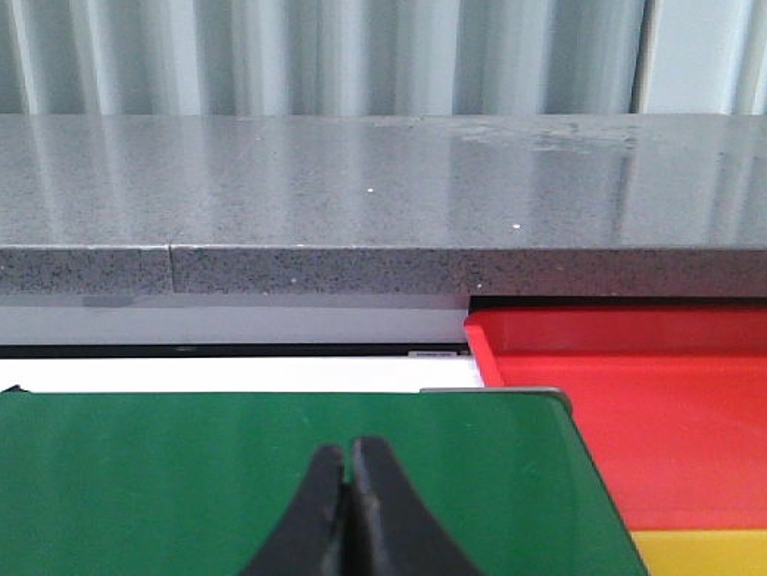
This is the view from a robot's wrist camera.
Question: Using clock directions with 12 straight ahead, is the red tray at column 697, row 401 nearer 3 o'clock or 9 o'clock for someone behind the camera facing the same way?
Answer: 3 o'clock

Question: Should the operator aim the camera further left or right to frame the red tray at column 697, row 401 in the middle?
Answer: right

